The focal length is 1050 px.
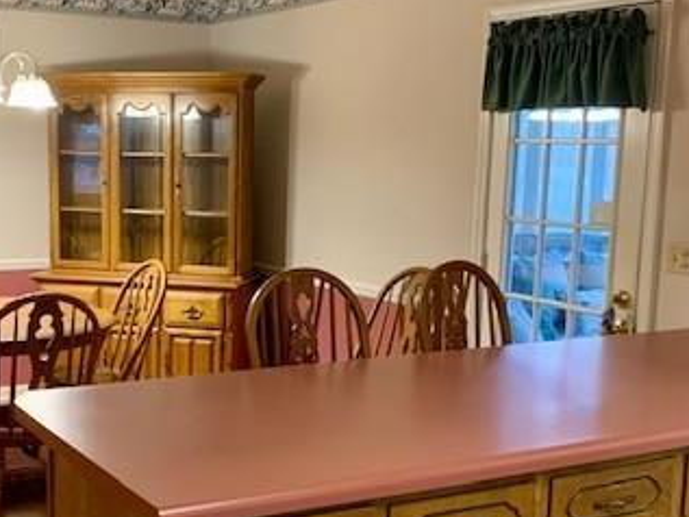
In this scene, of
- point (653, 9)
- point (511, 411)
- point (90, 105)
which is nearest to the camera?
point (511, 411)

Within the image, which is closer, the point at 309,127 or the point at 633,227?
the point at 633,227

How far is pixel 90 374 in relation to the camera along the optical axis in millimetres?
3792

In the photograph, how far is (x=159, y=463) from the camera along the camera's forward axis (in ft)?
5.82

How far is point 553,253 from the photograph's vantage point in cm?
399

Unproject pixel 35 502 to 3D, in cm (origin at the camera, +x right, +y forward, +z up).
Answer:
(-121, 398, -96)

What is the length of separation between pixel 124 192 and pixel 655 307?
2898 millimetres

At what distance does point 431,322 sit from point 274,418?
1.33 metres

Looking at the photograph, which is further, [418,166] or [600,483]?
[418,166]

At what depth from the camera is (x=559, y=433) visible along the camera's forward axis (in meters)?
2.13

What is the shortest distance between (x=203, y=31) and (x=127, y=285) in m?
2.22

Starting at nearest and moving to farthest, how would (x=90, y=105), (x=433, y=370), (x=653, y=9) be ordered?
(x=433, y=370)
(x=653, y=9)
(x=90, y=105)

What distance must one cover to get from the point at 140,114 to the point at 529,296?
7.77 ft

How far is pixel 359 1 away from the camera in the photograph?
4850 millimetres

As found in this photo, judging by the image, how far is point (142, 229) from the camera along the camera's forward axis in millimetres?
5490

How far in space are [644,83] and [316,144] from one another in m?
1.99

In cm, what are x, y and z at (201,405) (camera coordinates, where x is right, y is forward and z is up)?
(-31, 224, -32)

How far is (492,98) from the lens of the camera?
4.07 meters

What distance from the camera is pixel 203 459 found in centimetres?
182

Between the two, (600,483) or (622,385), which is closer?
(600,483)

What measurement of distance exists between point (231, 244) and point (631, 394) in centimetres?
315

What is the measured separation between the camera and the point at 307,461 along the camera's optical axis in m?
1.85

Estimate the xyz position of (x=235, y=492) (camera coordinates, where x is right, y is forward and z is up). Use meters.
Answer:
(-0.17, 1.66, -0.38)
